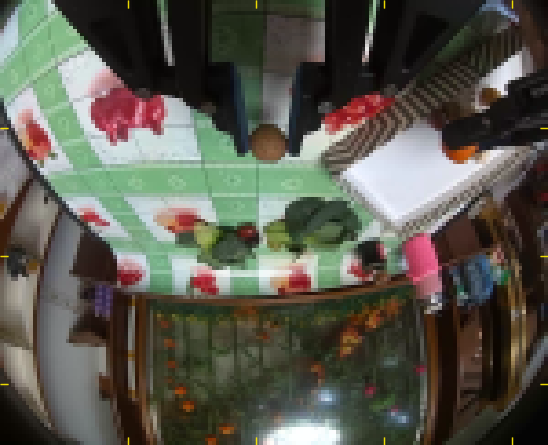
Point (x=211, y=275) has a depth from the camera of 17.1 inches.
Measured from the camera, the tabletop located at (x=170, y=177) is 8.9 inches away.
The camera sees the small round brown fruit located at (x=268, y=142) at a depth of 4.5 inches.
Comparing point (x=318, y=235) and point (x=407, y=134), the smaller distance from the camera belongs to point (x=407, y=134).
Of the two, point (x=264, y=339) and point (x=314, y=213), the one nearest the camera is point (x=314, y=213).
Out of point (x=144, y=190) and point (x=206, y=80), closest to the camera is point (x=206, y=80).
